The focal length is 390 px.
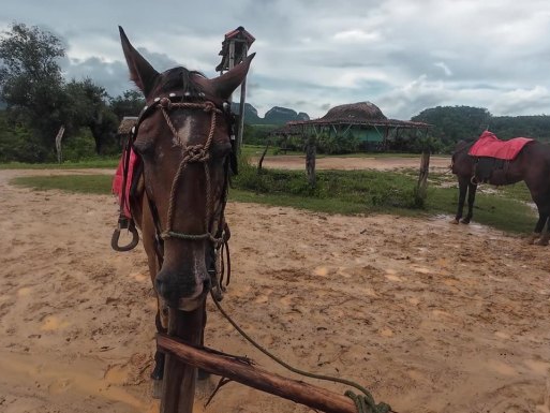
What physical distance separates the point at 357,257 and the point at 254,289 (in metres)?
2.09

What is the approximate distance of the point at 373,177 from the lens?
15786 millimetres

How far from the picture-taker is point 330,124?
32828 millimetres

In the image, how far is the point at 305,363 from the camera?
138 inches

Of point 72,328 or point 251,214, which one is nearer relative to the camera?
point 72,328

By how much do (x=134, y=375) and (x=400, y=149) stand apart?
3465cm

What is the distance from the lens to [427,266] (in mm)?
6139

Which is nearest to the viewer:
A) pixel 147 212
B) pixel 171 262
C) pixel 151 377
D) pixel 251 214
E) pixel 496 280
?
pixel 171 262

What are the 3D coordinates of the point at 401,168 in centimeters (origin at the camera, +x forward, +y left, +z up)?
(2121, -669, 200)

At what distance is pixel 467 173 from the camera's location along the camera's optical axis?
976 cm

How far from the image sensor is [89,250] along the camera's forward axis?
5.86m

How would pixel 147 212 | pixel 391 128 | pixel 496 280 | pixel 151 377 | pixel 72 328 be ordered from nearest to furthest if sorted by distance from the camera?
pixel 147 212 < pixel 151 377 < pixel 72 328 < pixel 496 280 < pixel 391 128

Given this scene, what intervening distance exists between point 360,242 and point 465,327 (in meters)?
2.94

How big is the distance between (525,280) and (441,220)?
3.92m

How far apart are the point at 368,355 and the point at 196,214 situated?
107 inches

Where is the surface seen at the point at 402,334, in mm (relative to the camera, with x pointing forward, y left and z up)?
(4103, -1305, -1314)

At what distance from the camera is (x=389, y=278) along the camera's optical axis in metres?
5.56

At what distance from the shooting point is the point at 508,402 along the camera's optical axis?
10.4 ft

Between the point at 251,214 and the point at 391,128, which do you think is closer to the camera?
the point at 251,214

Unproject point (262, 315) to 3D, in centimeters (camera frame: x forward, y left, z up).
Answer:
(428, 15, -121)

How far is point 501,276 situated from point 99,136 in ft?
94.7

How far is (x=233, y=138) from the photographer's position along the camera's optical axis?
2.00 m

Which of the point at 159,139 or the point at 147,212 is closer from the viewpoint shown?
the point at 159,139
